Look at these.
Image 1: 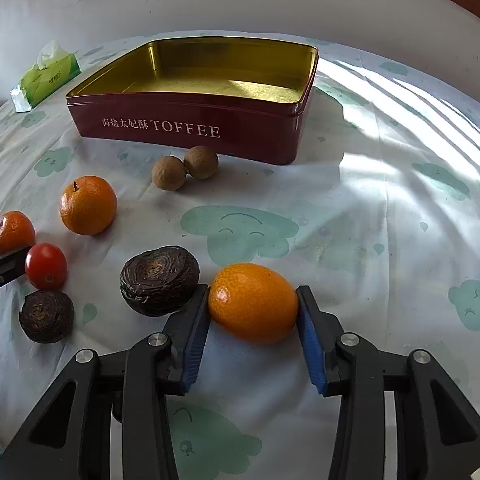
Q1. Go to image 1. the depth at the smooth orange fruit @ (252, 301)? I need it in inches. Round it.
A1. The camera is 4 inches from the smooth orange fruit @ (252, 301).

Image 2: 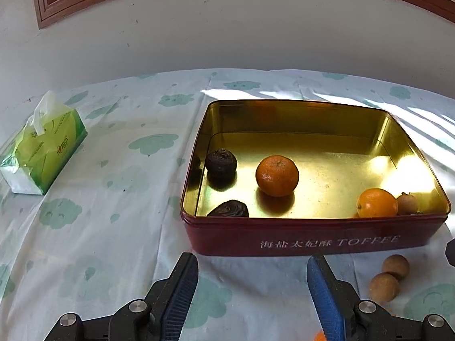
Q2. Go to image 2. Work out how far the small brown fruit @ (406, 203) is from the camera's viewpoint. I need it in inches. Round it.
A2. The small brown fruit @ (406, 203) sits about 9 inches away.

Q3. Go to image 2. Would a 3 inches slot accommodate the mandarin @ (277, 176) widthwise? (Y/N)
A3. Y

